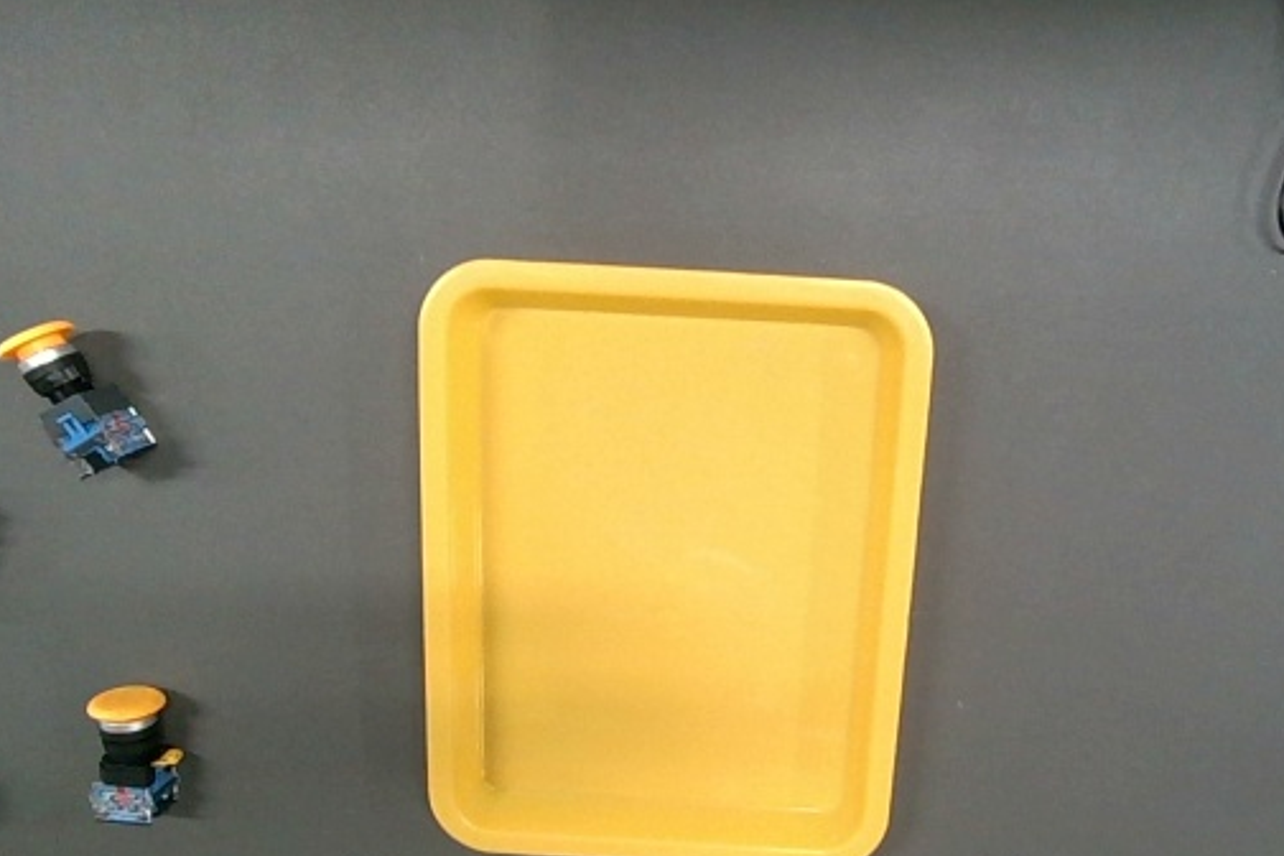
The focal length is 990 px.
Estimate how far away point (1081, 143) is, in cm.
50.5
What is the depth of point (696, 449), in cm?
54.5
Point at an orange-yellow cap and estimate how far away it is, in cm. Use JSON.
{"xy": [49, 335], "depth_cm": 51.5}
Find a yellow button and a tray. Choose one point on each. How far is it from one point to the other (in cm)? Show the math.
Yellow button: at (128, 704), depth ≈ 57.1 cm
Tray: at (671, 457), depth ≈ 54.7 cm
Difference across the image ≈ 34.9 cm
Depth difference = 57.1 - 54.7 = 2.4 cm
Total distance = √(difference across the image² + depth difference²) = √(34.9² + 2.4²) = 35.0 cm
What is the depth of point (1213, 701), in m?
0.57
